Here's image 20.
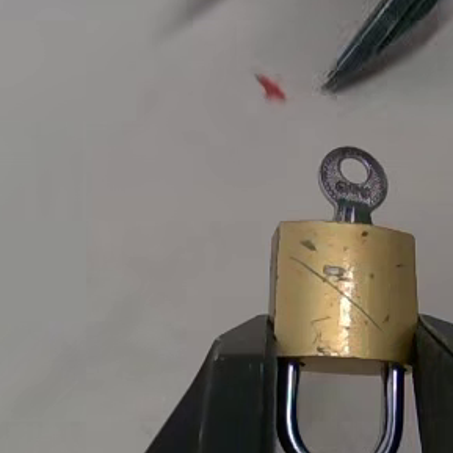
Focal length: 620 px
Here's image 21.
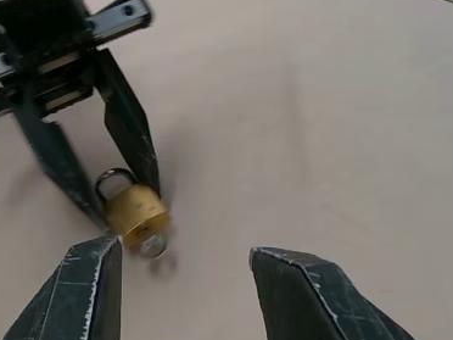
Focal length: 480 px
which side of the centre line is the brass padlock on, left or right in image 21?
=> left
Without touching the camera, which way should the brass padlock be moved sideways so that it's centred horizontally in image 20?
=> left
